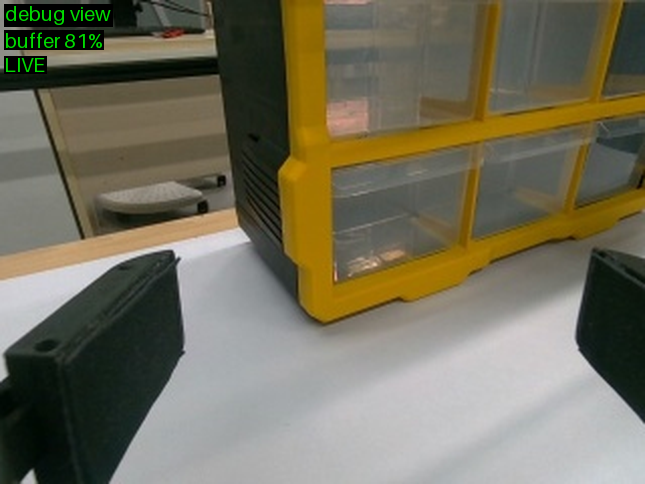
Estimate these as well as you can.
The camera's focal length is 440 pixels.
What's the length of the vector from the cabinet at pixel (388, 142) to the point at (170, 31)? The point at (170, 31) lies at a distance from the cabinet at pixel (388, 142) of about 55.0 inches.
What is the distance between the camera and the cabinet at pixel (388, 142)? The z-distance from the camera to the cabinet at pixel (388, 142) is 10.1 inches.
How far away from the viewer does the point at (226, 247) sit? From where the picture was taken, the point at (226, 247) is about 15.5 inches away.
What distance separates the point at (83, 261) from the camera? The range from the camera to the point at (83, 261) is 16.2 inches.
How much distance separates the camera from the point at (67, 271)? In this image, the depth of the point at (67, 271) is roughly 14.3 inches.
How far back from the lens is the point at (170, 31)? From the viewpoint of this photo, the point at (170, 31) is 55.1 inches away.
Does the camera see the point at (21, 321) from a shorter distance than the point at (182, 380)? nope
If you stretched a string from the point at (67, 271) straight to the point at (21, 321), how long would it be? distance from the point at (67, 271) to the point at (21, 321) is roughly 2.6 inches
